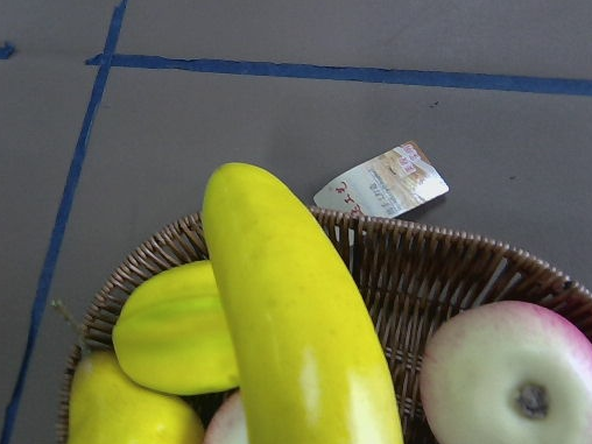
Q: Is point [477, 98] further away from the camera than point [291, 319]? Write 1 for yes and 0 for no.
A: 1
Q: Compared with point [53, 352], is point [119, 401] farther from the camera? Write 1 for yes and 0 for no.
A: 0
Q: Report the depth value at point [195, 204]. Roughly is fine.
A: Close to 36 cm.
Q: For this image, determine the depth of point [18, 317]. Roughly is fine.
A: 37 cm from the camera.
Q: Can you tell how far point [573, 171] is from the camera? Roughly is fine.
A: Roughly 32 cm from the viewpoint.
